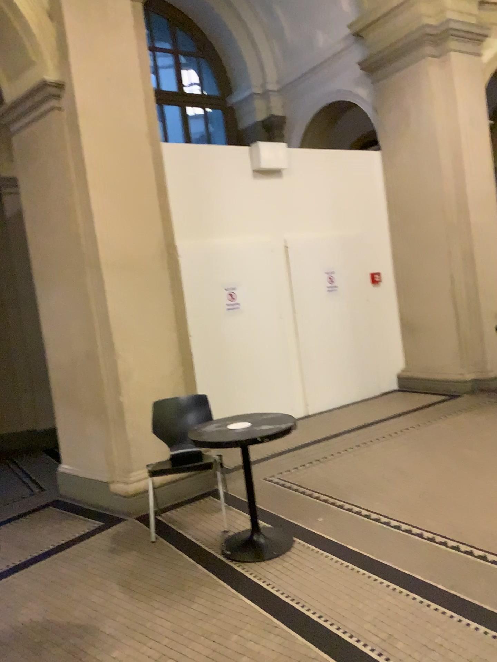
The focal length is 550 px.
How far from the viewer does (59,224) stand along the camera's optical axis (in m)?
4.29

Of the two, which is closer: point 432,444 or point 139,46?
point 139,46

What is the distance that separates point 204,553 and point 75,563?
0.79 meters

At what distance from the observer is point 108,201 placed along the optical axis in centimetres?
411

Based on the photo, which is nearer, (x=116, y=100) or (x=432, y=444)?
(x=116, y=100)

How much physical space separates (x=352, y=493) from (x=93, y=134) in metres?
3.19

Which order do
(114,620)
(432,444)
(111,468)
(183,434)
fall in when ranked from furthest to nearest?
(432,444), (111,468), (183,434), (114,620)

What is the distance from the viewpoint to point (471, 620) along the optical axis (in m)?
2.32

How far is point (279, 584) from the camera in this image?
9.21 ft

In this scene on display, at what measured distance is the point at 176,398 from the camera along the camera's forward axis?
4141mm

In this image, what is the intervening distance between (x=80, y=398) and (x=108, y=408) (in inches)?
14.4

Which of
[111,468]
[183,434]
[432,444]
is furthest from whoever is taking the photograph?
[432,444]

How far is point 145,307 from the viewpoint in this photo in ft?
13.8

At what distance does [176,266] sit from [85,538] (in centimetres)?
215

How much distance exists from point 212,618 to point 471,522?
1.60 m

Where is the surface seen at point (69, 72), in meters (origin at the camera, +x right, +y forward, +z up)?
(-1.28, 3.96, 1.81)

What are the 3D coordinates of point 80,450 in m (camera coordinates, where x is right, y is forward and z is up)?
(-1.35, 4.46, -1.02)

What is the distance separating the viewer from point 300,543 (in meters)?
3.21

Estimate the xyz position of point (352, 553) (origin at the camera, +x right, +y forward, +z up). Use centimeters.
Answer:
(57, 301, -126)

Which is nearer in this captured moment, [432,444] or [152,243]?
[152,243]

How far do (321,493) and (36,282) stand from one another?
2.82 metres

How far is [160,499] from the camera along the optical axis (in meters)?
4.11

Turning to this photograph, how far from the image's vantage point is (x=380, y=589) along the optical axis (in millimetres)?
2635
